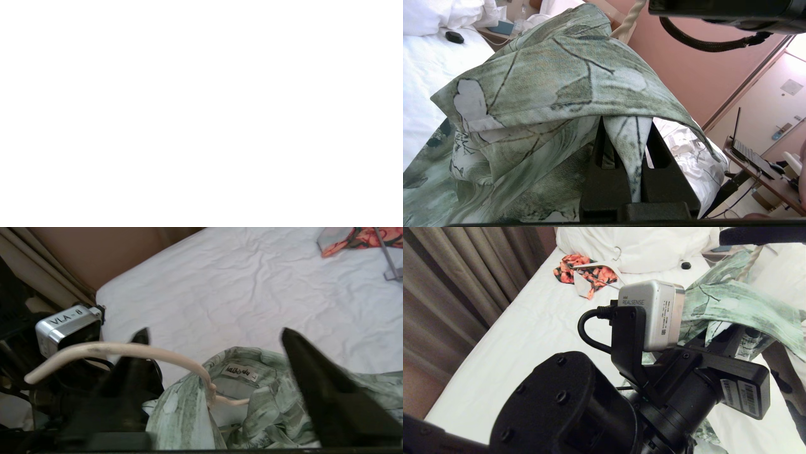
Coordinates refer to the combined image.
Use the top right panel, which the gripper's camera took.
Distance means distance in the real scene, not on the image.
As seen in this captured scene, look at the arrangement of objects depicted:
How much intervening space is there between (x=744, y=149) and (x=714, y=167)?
0.200m

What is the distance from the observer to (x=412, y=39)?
0.677 metres

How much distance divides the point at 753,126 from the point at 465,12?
12.180 feet

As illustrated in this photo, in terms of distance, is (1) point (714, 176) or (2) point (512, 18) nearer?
(1) point (714, 176)

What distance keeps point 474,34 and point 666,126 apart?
3.501ft

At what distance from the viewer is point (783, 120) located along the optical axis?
291.7cm

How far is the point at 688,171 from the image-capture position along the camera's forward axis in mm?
995

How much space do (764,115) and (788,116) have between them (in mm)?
279

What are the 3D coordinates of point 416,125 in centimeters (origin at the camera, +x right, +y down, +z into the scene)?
(-40.9, 1.8, 43.7)

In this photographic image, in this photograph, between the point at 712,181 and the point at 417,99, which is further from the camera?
the point at 712,181

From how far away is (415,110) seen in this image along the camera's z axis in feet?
1.527

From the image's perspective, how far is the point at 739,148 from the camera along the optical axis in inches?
45.03

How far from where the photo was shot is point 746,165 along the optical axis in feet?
3.288

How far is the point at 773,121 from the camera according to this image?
9.705 feet

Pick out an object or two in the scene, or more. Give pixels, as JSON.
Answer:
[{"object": "shirt", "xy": [553, 78]}]

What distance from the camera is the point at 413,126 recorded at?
1.408 feet

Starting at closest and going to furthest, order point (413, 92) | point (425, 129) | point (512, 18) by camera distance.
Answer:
point (425, 129)
point (413, 92)
point (512, 18)

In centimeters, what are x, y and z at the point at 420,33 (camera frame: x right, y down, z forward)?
(-64.4, -29.1, 70.5)
